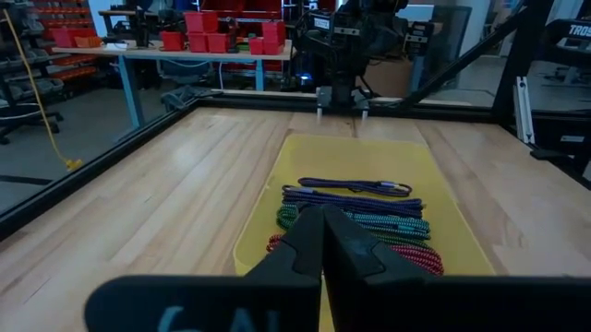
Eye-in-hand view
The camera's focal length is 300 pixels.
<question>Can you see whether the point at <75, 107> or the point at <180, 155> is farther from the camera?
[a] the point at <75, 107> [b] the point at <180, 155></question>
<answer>[a]</answer>
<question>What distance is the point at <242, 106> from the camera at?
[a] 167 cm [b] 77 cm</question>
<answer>[b]</answer>
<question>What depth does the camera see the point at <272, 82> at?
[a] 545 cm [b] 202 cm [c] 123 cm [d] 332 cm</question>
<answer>[d]</answer>
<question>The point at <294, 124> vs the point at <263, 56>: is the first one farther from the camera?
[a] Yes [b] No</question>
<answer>[b]</answer>
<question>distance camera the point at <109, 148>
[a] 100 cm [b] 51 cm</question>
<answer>[b]</answer>
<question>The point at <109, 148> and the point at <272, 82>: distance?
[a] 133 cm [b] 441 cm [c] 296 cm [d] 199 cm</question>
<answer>[c]</answer>
